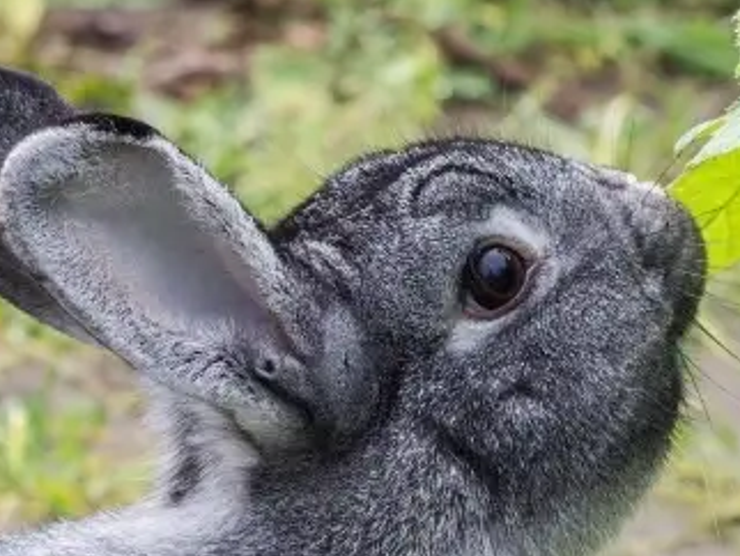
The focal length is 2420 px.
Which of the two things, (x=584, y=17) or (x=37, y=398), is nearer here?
(x=37, y=398)

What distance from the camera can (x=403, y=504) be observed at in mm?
2862

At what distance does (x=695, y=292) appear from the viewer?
3.04m

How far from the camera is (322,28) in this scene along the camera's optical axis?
21.9 ft

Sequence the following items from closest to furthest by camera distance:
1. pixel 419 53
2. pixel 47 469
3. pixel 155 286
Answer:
pixel 155 286, pixel 47 469, pixel 419 53

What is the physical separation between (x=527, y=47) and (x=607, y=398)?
362cm

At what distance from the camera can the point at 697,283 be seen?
3.04 meters

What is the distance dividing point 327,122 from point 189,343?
9.82 feet

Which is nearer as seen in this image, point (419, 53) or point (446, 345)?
point (446, 345)

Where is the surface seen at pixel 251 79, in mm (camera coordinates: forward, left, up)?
(6272, 305, 513)

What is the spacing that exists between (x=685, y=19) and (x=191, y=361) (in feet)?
13.5

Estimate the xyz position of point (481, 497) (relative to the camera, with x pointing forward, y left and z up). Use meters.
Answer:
(2.89, -0.13, -0.26)

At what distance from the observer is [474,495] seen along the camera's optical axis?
2880mm

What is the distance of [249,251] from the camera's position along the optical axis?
2782 millimetres

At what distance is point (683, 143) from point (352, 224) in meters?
0.69

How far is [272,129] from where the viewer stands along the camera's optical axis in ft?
18.7

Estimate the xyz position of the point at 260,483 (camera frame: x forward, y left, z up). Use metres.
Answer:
(2.92, 0.13, -0.25)

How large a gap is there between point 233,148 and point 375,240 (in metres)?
2.68

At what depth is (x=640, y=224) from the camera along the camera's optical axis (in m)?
3.00

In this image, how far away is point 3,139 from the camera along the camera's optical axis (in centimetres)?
304

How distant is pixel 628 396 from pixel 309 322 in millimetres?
414

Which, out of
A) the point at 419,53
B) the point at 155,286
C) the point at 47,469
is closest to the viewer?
the point at 155,286
